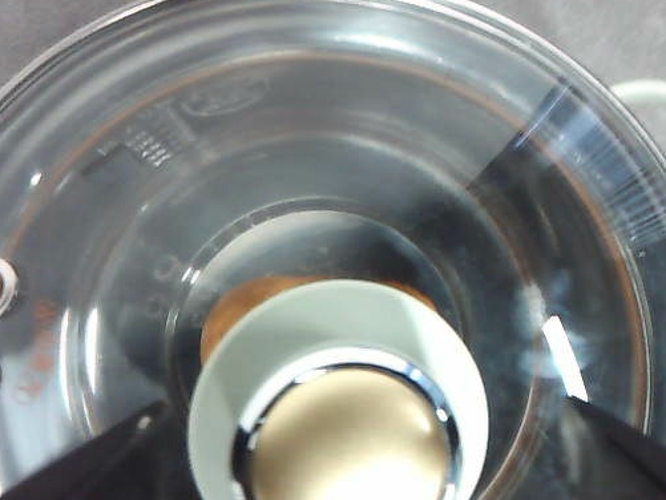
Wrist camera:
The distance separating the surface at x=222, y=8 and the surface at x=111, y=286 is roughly 10.8 cm.
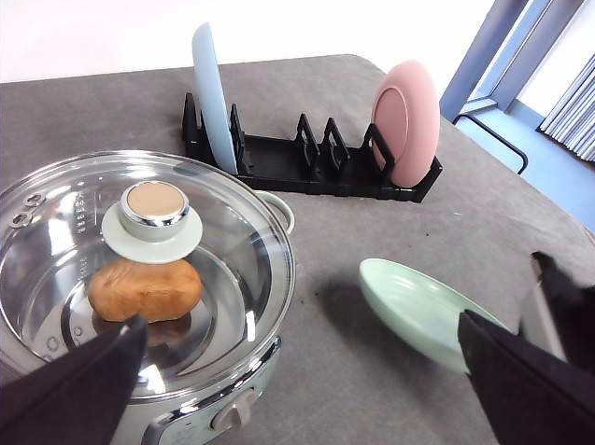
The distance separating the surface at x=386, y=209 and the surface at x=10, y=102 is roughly 58.6 cm.
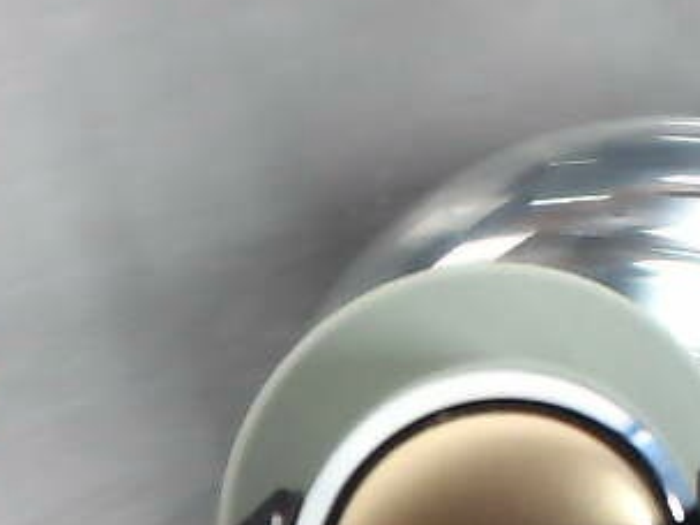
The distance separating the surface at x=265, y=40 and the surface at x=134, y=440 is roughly 17.3 cm.
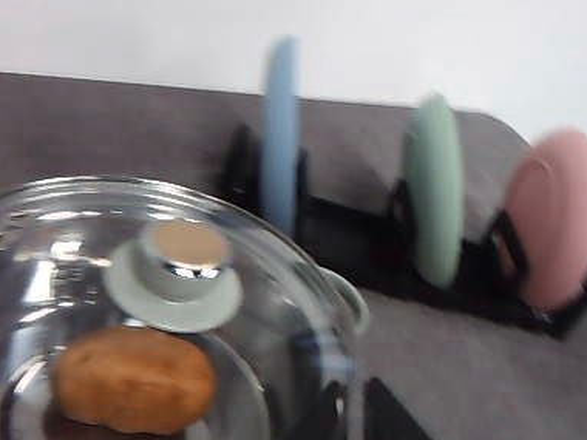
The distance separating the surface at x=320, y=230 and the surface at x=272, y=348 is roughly 27.6 cm.
